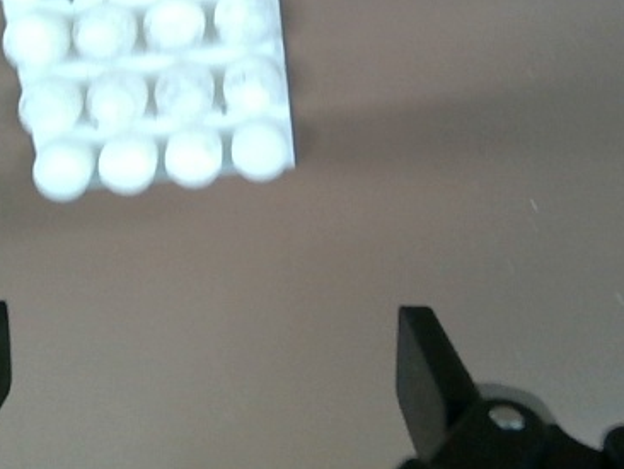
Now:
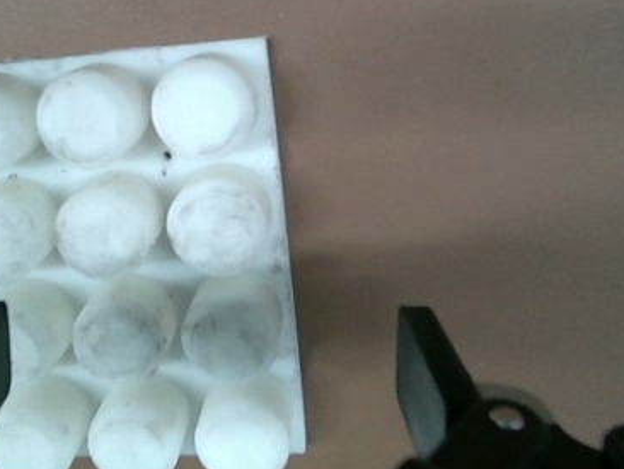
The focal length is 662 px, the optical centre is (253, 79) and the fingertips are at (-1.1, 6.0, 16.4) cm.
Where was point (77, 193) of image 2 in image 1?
[156, 4]
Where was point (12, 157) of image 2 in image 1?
out of view
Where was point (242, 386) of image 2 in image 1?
[259, 116]
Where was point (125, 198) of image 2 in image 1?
[186, 6]
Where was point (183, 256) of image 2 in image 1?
[225, 38]
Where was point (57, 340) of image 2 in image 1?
[141, 100]
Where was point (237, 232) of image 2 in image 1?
[257, 22]
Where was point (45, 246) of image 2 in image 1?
[133, 41]
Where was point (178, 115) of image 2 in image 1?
out of view
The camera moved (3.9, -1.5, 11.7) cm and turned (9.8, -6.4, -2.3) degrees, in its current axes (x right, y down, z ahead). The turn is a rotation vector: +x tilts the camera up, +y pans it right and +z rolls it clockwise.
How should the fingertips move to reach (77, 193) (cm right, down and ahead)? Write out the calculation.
Same point in image 1: (156, 4)
Lens distortion: small
Without the rotation = (156, 4) rotated by (-9.8, 6.4, 2.3) degrees = (232, 116)
Shift in x = 232 - 77 = 155 px
Pixels from centre = 232 - 253 = -21 px
Depth = (focal length · move right - pixels from centre · move ahead) / shift = (662 · 3.9 - (-21) · 11.7) / 155 = (2581.8 - (-245.7)) / 155 = 2827.5 / 155 = 18.2 cm
Right of the camera = (x - centre x) · depth / focal length = (77 - 253) · 18.2 / 662 = -4.8 cm
Down from the camera = (y - centre y) · depth / focal length = (193 - 79) · 18.2 / 662 = 3.1 cm
Offset = (right, down, depth) - fingertips = (-4.8, 3.1, 18.2) - (-1.1, 6.0, 16.4) = (-3.7, -2.9, 1.8) cm
Would the fingertips close on that exact spot? no
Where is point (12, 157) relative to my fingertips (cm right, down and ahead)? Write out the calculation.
Same point in image 1: out of view, so can't triangulate
Depth by eye ≈ 18.3 cm
Right of the camera = (x - centre x) · depth / focal length = (12 - 253) · 18.3 / 662 = -6.7 cm
Down from the camera = (y - centre y) · depth / focal length = (157 - 79) · 18.3 / 662 = 2.2 cm
Offset = (right, down, depth) - fingertips = (-6.7, 2.2, 18.3) - (-1.1, 6.0, 16.4) = (-5.6, -3.8, 1.9) cm
Would the fingertips close on that exact spot? no
